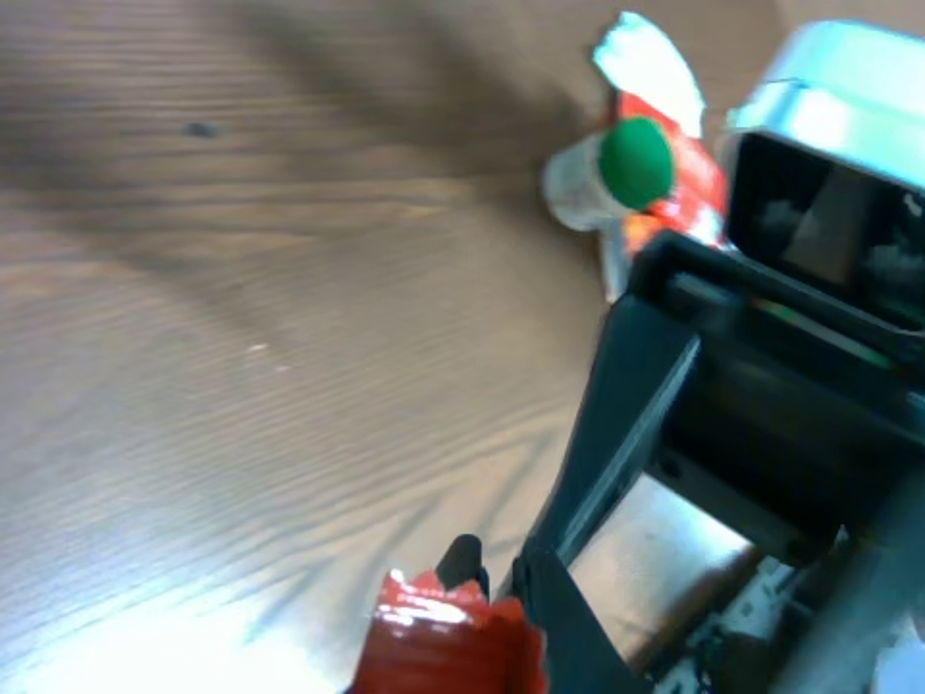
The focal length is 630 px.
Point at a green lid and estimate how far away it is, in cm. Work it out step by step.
Position in the image: (636, 157)
Endpoints: (617, 124), (656, 202)
Apparent size = √((656 - 617)² + (202 - 124)²) = 87 px
Actual size ≈ 6.3 cm
Depth = focal length × actual size / apparent size = 630 × 6.3 / 87 = 45.6 cm
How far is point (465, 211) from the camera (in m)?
0.457
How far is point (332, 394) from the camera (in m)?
0.375
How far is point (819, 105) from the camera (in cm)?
9.4
